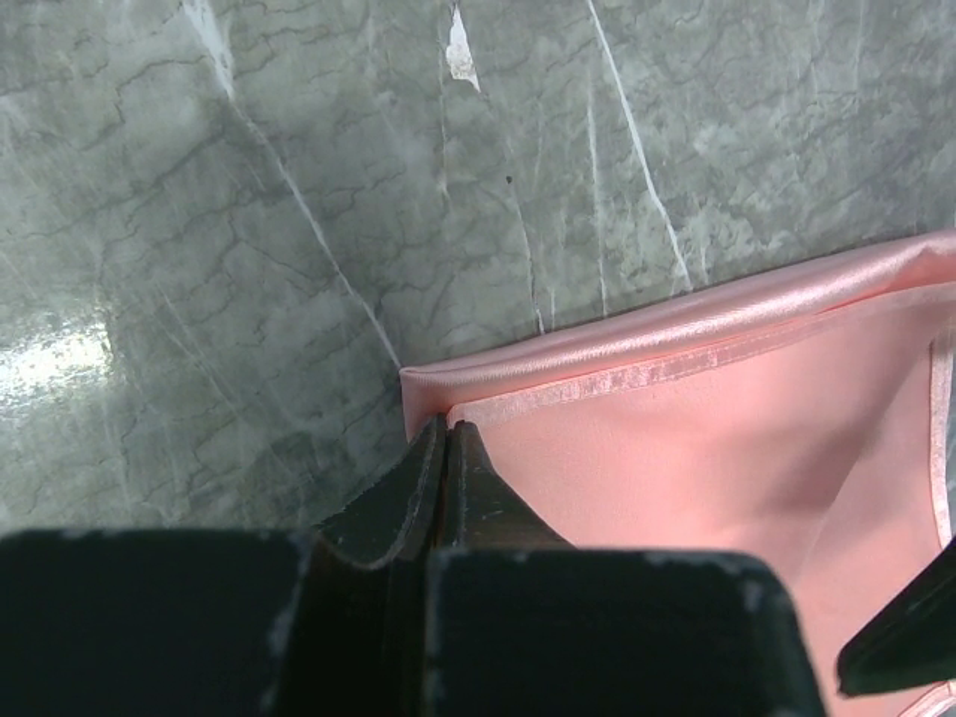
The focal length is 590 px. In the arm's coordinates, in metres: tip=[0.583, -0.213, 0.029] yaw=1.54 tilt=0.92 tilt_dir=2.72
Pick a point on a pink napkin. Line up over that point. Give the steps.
Pink napkin: pixel (758, 414)
Spot straight below the gripper: (441, 427)
Offset right in the picture: about 0.119 m
Offset up in the picture: about -0.002 m
Picture right, in the arm's axes = (cos(yaw), sin(yaw)) = (cos(1.54), sin(1.54)) = (0.031, 1.000)
Picture up, in the arm's axes = (-sin(yaw), cos(yaw)) = (-1.000, 0.031)
Move = offset right * picture right + offset up * picture up = 0.119 * (0.031, 1.000) + (-0.002) * (-1.000, 0.031) = (0.006, 0.119) m
New position = tip + move = (0.583, -0.213) + (0.006, 0.119) = (0.589, -0.094) m
Length of the move = sqrt(0.006^2 + 0.119^2) = 0.119 m
Lined up before the move (within 0.02 m)? 0.119 >= 0.02, so no
